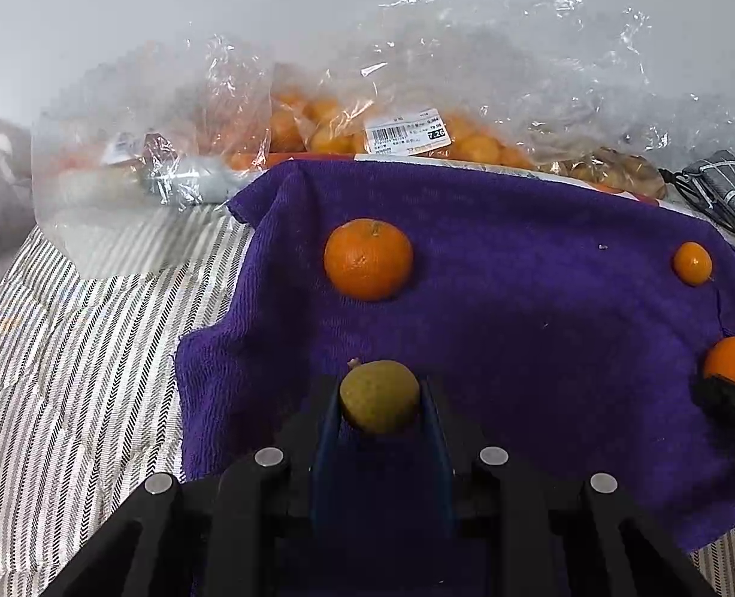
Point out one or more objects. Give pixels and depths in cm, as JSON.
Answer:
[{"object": "small greenish-brown round fruit", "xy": [380, 395], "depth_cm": 10.9}]

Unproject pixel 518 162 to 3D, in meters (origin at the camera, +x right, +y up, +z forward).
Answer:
(0.111, 0.100, 0.242)

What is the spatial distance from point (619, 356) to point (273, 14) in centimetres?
35.7

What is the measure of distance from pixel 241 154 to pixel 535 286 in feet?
0.617

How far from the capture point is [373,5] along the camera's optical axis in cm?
23.7

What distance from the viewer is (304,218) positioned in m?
0.176

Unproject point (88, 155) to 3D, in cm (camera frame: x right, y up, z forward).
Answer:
(-20.8, 10.4, 20.1)

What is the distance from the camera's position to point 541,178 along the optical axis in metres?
0.203

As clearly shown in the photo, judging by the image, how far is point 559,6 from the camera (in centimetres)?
19.4

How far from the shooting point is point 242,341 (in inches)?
4.63

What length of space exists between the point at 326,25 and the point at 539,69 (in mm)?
184

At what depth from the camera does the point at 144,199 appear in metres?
0.208

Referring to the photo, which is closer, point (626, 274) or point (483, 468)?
point (483, 468)

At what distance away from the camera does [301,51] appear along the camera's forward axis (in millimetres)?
261

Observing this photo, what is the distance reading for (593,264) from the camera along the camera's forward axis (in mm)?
198

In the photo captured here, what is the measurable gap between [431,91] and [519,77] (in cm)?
7.8

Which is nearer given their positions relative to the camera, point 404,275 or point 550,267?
point 404,275

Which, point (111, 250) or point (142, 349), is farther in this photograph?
point (111, 250)
